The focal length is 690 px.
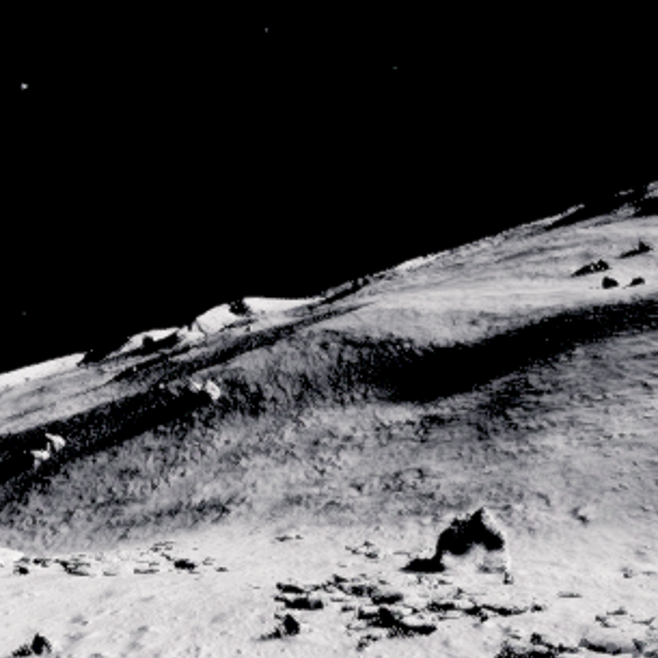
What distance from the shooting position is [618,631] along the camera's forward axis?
1712 cm

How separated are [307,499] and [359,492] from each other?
5634 mm

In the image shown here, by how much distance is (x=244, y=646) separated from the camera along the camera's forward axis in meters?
20.7

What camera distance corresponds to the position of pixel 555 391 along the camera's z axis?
2480 inches

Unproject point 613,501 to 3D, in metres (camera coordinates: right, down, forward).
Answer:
(14.50, 8.55, 34.91)

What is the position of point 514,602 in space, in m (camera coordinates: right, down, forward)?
(5.61, 7.86, 21.23)

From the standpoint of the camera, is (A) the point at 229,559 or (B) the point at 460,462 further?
(B) the point at 460,462

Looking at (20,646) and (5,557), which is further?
(5,557)

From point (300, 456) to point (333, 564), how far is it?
42281 millimetres

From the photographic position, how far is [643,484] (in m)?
35.5

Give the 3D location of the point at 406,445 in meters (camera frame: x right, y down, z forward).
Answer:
(7.93, 10.73, 68.08)

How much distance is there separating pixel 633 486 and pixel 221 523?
36.8 metres

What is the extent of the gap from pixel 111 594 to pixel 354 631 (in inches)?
449

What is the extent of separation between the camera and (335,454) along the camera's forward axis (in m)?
74.2

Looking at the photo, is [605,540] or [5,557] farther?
[5,557]

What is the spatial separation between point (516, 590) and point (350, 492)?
36042 millimetres

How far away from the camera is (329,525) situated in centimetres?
4968

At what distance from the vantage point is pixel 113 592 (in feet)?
94.7

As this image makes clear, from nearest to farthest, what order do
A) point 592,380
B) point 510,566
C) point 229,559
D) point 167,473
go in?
point 510,566 < point 229,559 < point 592,380 < point 167,473

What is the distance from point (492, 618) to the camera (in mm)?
20767

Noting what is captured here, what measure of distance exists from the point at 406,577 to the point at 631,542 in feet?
33.1

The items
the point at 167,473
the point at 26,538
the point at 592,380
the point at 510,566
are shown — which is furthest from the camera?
the point at 167,473

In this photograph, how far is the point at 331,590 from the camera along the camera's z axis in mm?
26642
